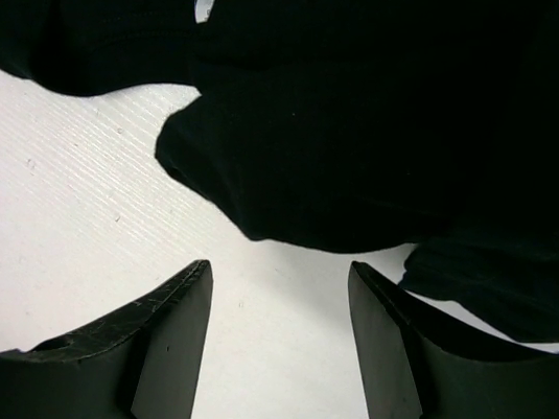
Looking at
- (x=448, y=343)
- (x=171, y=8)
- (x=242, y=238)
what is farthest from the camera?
(x=242, y=238)

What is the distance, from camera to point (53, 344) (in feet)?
0.246

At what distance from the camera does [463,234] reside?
0.088 meters

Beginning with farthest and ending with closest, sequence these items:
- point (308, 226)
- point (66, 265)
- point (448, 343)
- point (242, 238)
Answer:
point (66, 265)
point (242, 238)
point (308, 226)
point (448, 343)

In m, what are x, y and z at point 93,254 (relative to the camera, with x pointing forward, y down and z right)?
(0.235, 0.026, -0.107)

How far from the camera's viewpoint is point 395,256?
0.595 feet

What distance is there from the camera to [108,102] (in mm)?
182

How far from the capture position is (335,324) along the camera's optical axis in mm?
211

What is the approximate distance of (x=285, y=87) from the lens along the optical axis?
0.289ft

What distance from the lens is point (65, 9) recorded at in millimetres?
162

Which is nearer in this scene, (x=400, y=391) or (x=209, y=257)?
(x=400, y=391)

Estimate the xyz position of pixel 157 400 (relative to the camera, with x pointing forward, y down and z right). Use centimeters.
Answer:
(8.7, 4.1, -2.6)

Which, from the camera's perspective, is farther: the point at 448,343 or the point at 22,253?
the point at 22,253

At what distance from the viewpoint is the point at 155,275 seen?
9.04 inches

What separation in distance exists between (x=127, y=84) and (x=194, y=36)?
0.040 metres

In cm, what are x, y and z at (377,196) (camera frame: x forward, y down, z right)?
(8.6, -0.3, 2.0)

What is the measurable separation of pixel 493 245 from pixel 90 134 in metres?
0.177

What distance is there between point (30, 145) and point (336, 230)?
0.585 ft

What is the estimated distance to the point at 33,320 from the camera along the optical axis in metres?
0.288

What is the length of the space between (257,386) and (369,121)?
0.216 m

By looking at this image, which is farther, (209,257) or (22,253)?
(22,253)

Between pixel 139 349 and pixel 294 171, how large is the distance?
0.159ft

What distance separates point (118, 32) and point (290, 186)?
11.0 centimetres
